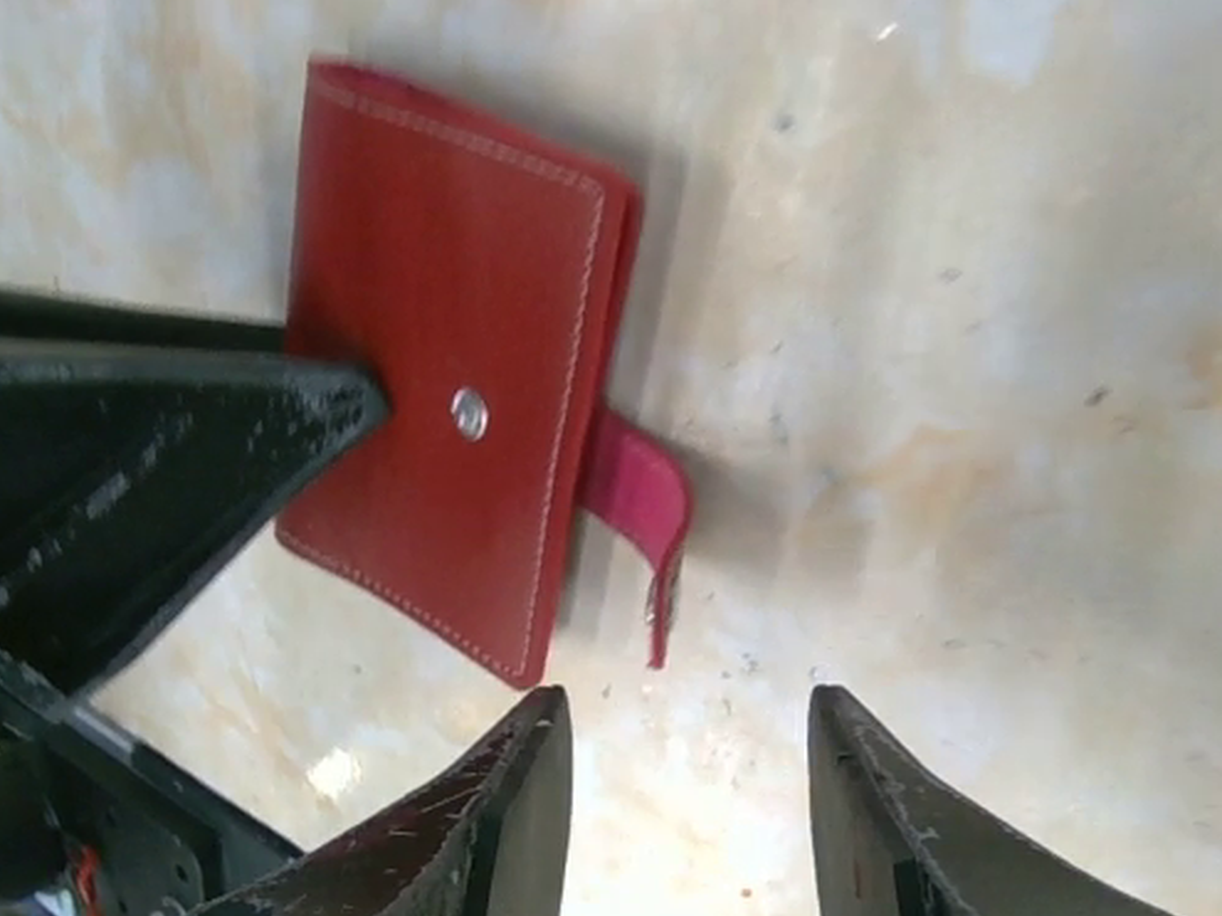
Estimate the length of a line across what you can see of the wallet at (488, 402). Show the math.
Physical size ≈ 10.5 cm
Edges: (478, 661), (499, 121)
Size in pixels = √((499 - 478)² + (661 - 121)²) = 540 px
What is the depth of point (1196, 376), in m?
0.148
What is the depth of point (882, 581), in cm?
18.5
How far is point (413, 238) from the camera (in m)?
0.193
